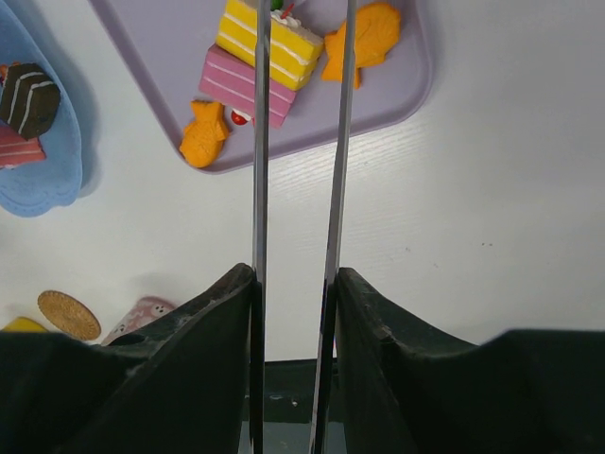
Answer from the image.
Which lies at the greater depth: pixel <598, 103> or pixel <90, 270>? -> pixel <90, 270>
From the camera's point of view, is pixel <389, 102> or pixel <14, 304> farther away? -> pixel <14, 304>
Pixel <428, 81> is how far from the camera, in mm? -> 242
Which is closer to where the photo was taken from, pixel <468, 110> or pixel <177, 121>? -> pixel <468, 110>
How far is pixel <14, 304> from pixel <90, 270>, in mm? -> 234
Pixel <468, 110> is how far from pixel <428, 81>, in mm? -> 37
